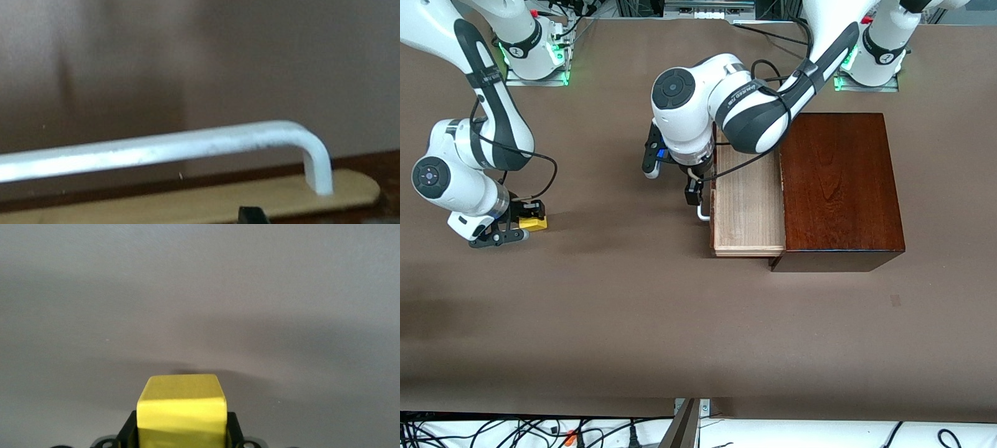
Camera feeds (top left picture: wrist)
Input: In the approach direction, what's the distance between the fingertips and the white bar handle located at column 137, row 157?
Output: 0.9 inches.
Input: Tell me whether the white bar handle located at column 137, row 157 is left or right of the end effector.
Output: Right.
